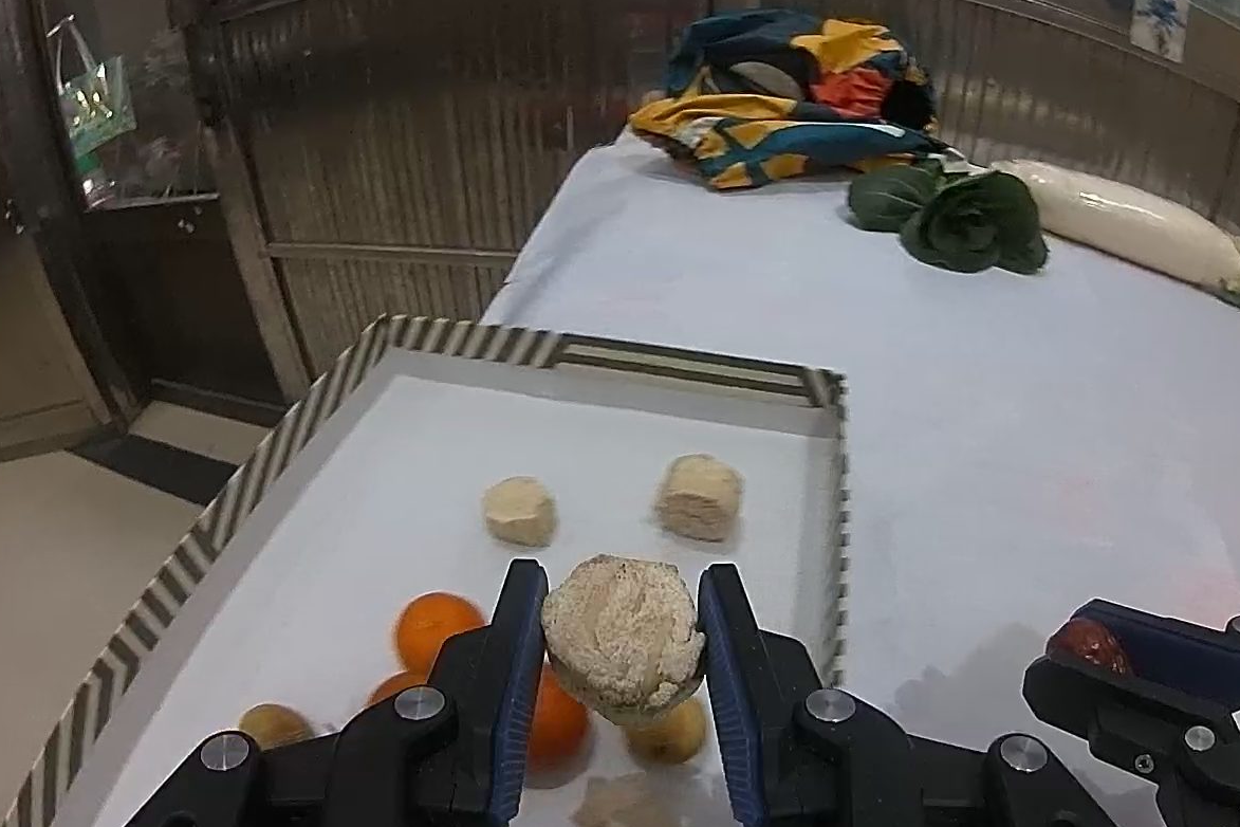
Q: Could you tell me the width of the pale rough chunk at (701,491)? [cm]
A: 3.0 cm
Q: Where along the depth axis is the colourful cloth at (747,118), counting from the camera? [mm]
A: 506 mm
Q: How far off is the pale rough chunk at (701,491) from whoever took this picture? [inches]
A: 8.9 in
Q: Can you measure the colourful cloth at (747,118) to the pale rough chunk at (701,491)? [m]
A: 0.409 m
